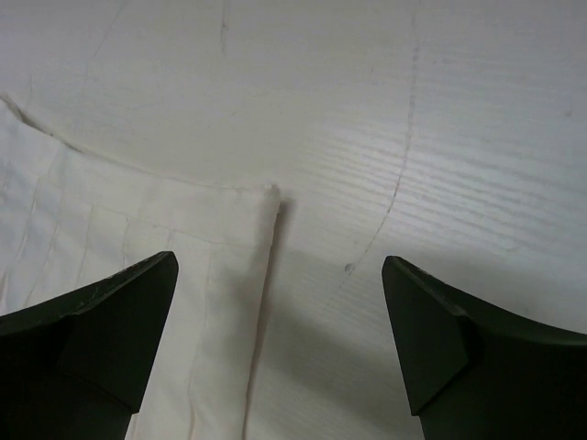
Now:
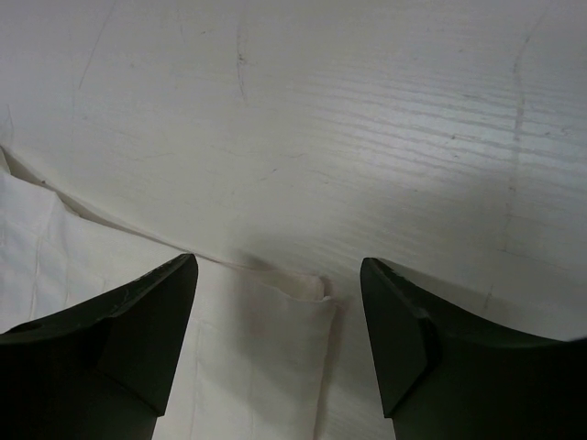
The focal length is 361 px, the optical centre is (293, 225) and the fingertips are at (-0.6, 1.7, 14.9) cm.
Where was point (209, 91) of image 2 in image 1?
[198, 51]
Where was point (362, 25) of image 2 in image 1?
out of view
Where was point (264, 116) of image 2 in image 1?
[239, 67]
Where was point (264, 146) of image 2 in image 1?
[237, 89]
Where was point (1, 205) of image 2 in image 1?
[9, 151]
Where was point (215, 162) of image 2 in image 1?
[198, 105]
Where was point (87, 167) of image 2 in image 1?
[92, 117]
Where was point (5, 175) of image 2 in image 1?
[19, 124]
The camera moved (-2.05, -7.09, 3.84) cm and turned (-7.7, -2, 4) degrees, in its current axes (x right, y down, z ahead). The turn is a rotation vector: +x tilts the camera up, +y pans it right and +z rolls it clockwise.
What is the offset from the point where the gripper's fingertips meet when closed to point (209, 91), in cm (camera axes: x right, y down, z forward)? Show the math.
Same point in image 1: (198, 51)
Lens distortion: small
Corrected for the turn = (198, 51) rotated by (7.7, 2, -4) degrees = (190, -4)
Parallax in y = -4 - 91 = -95 px
Pixels from centre = -4 - 225 = -229 px
Depth = (focal length × move down - pixels from centre × move ahead) / parallax = (361 × (-7.09) - (-229) × 3.84) / (-95) = (-2559.49 - (-879.36)) / (-95) = -1680.13 / (-95) = 17.7 cm
Right of the camera = (x - centre x) × depth / focal length = (209 - 293) × 17.7 / 361 = -4.1 cm
Down from the camera = (y - centre y) × depth / focal length = (91 - 225) × 17.7 / 361 = -6.6 cm
From the fingertips = (right, down, depth) - fingertips = (-4.1, -6.6, 17.7) - (-0.6, 1.7, 14.9) = (-3.5, -8.3, 2.8) cm
Is that point where the fingertips would close? no
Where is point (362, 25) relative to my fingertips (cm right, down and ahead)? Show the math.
Same point in image 1: out of view, so can't triangulate
Depth ≈ 14.0 cm
Right of the camera = (x - centre x) × depth / focal length = (362 - 293) × 14.0 / 361 = 2.7 cm
Down from the camera = (y - centre y) × depth / focal length = (25 - 225) × 14.0 / 361 = -7.8 cm
From the fingertips = (right, down, depth) - fingertips = (2.7, -7.8, 14.0) - (-0.6, 1.7, 14.9) = (3.3, -9.5, -0.9) cm
Is that point where the fingertips would close? no
